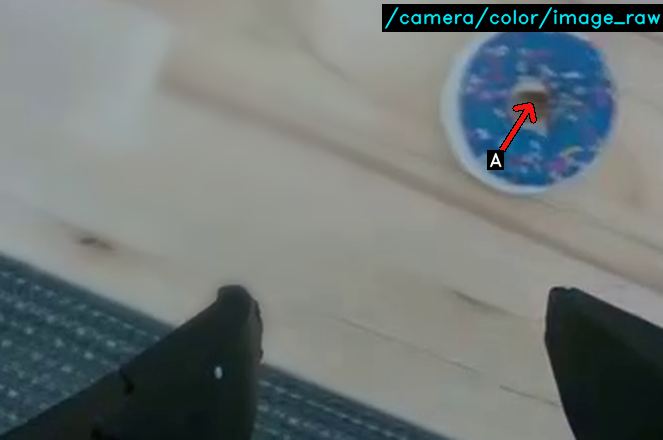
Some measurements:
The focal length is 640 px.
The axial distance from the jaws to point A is 3 inches.
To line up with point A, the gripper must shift right.
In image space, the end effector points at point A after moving up.
